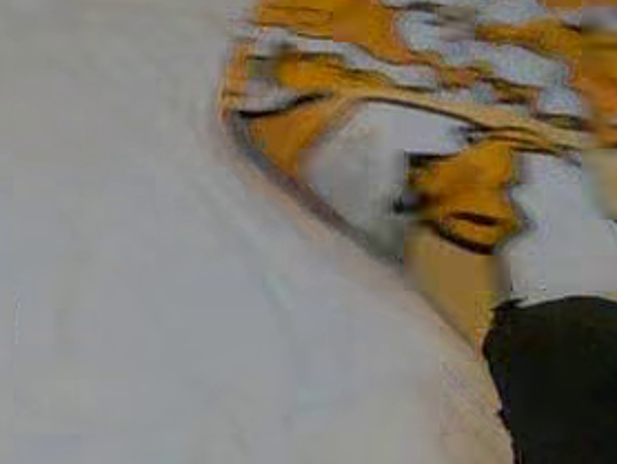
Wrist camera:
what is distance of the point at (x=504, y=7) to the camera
89.0 centimeters.
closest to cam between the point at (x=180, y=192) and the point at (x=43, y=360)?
The point at (x=43, y=360).
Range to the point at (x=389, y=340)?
44.6 centimeters.
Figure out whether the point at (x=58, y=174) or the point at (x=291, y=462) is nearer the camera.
The point at (x=291, y=462).
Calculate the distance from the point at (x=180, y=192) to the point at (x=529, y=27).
45.5 centimeters.
